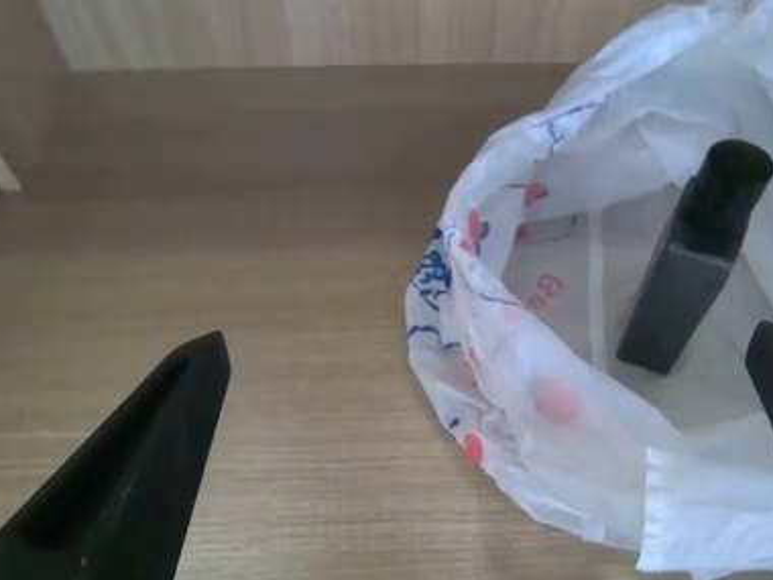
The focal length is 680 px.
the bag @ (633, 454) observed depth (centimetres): 25.5
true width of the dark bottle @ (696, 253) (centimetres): 3.3
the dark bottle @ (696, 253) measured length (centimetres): 12.6
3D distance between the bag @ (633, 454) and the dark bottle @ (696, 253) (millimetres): 104
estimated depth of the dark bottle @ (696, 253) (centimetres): 29.9
